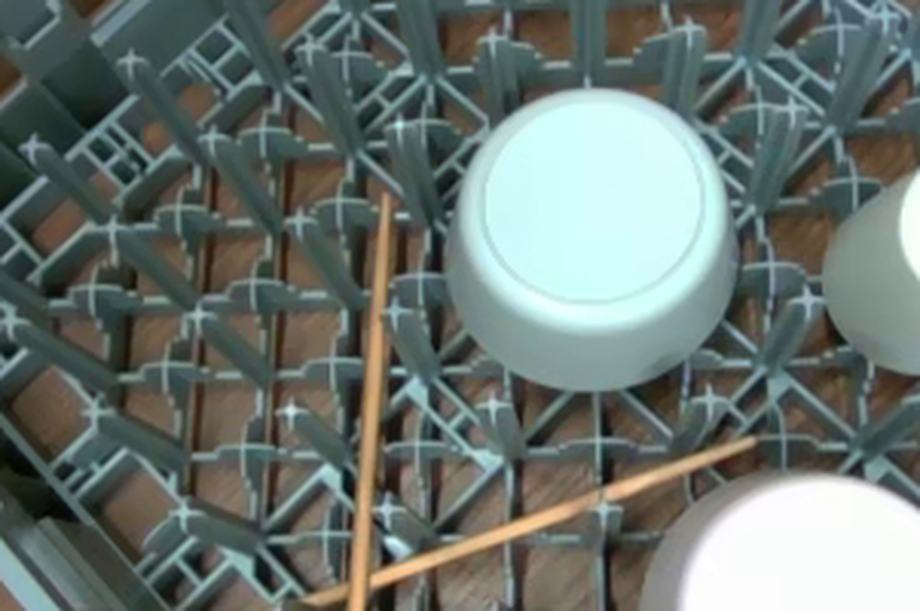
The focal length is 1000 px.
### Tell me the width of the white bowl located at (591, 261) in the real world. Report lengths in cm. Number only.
10.1

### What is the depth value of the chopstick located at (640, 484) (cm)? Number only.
38.1

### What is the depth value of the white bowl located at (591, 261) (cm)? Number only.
35.6

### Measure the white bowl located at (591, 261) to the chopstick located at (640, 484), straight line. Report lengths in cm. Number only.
8.8

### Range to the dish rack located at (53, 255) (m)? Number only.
0.468

